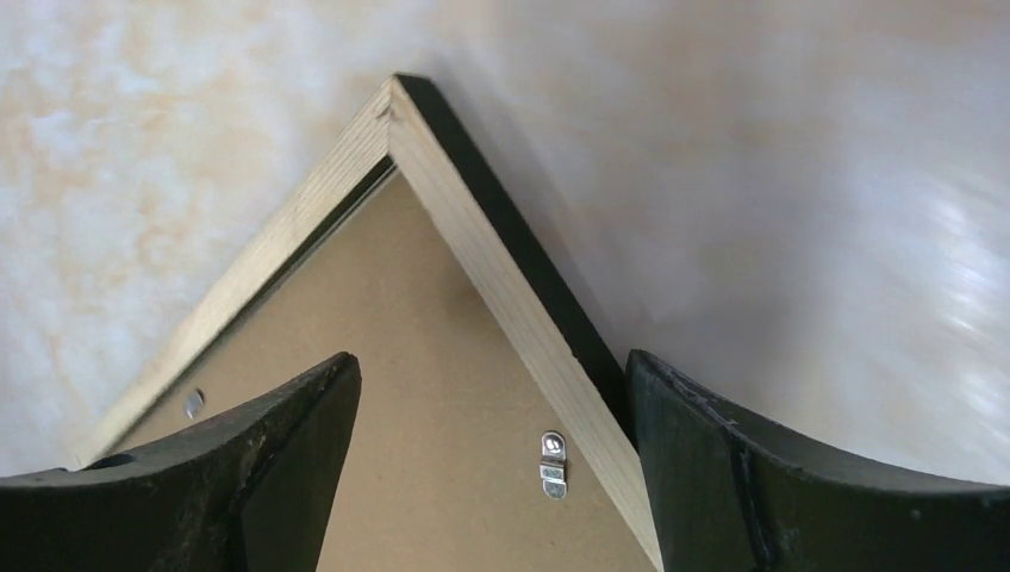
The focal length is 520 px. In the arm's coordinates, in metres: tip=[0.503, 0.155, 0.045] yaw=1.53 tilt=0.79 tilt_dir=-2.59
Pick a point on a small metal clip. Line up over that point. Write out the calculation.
Small metal clip: at (552, 441)
Spot straight below the gripper: (508, 349)
Offset right in the picture ≈ 0.011 m
Offset up in the picture ≈ -0.034 m
Picture right, in the arm's axes = (cos(yaw), sin(yaw)) = (cos(1.53), sin(1.53)) = (0.041, 0.999)
Picture up, in the arm's axes = (-sin(yaw), cos(yaw)) = (-0.999, 0.041)
Move = offset right × picture right + offset up × picture up = 0.011 × (0.041, 0.999) + (-0.034) × (-0.999, 0.041) = (0.034, 0.010) m
Goal = tip + move = (0.503, 0.155) + (0.034, 0.010) = (0.537, 0.165) m
Distance to move = √(0.034² + 0.010²) = 0.035 m
Lined up before moving (within 0.02 m)? 0.035 ≥ 0.02, so no
